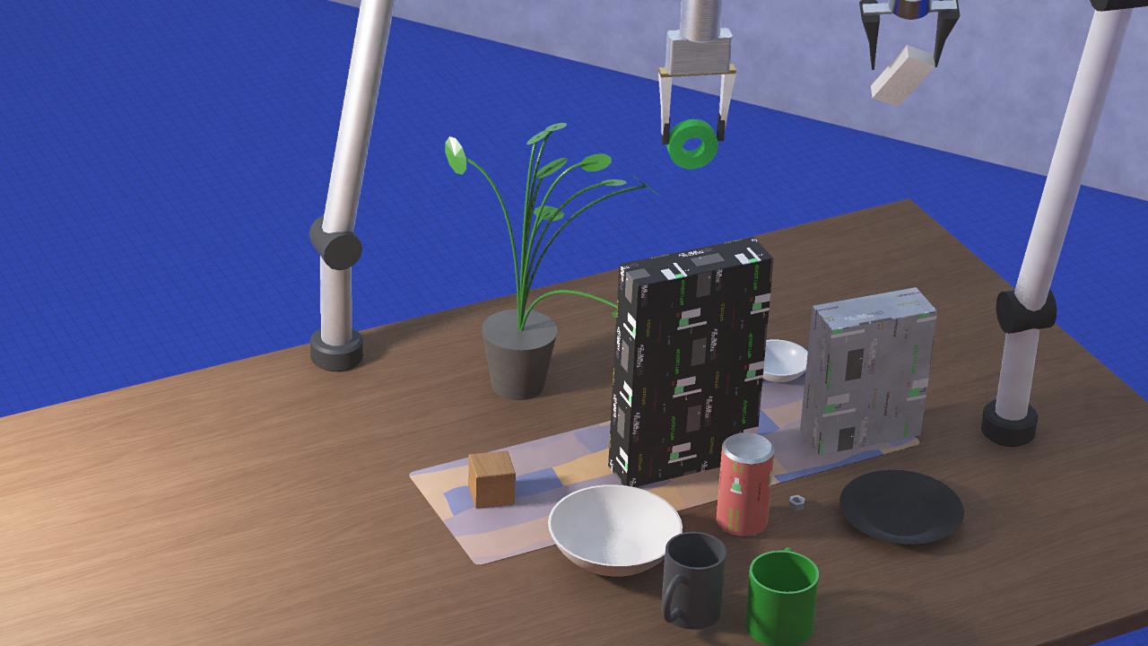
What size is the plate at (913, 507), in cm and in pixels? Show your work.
True size ≈ 15.8 cm
Opposite edges: (840, 507), (962, 507)
Size in the image = 962 - 840 = 122 px
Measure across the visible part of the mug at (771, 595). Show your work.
True size ≈ 8.2 cm
Opposite edges: (747, 593), (815, 599)
Size in the image = √((815 - 747)² + (599 - 593)²) = 68 px
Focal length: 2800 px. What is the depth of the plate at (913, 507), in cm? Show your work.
Distance from the camera = focal length × true size / size in the image = 2800 × 15.8 / 122 = 362.6 cm
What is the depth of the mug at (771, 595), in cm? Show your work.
Distance from the camera = focal length × true size / size in the image = 2800 × 8.2 / 68 = 337.6 cm
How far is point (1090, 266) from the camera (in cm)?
586.6
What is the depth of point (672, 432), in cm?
362.4
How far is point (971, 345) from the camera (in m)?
3.963
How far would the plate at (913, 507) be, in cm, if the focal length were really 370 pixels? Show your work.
Distance from the camera = focal length × true size / size in the image = 370 × 15.8 / 122 = 47.9 cm
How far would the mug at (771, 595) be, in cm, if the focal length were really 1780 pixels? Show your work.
Distance from the camera = focal length × true size / size in the image = 1780 × 8.2 / 68 = 214.6 cm
